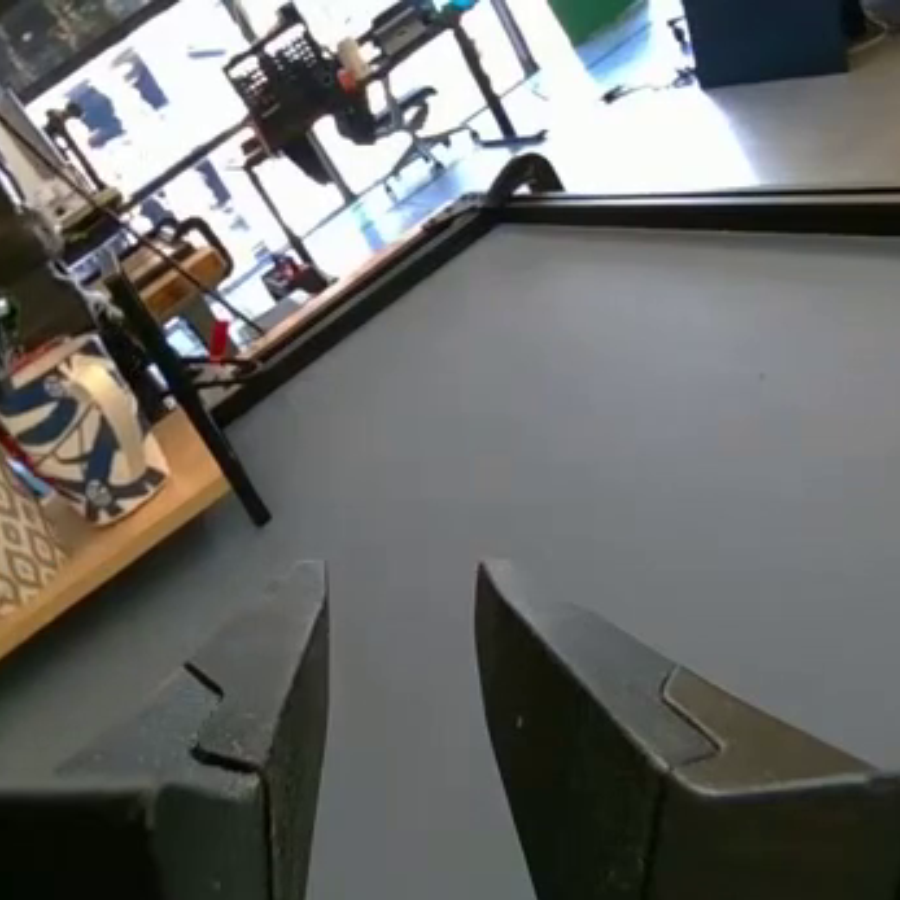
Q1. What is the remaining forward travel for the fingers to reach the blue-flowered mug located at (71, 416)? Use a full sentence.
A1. The approach depth from the fingertips to the blue-flowered mug located at (71, 416) is about 40.0 cm.

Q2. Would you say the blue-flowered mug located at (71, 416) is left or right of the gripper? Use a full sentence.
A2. The blue-flowered mug located at (71, 416) is positioned to the gripper's left.

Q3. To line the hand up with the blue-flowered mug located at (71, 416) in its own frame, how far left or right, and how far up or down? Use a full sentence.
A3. Aligning the claw with the blue-flowered mug located at (71, 416) in the gripper's own frame takes 18.0 cm to the left and 9.4 cm down.

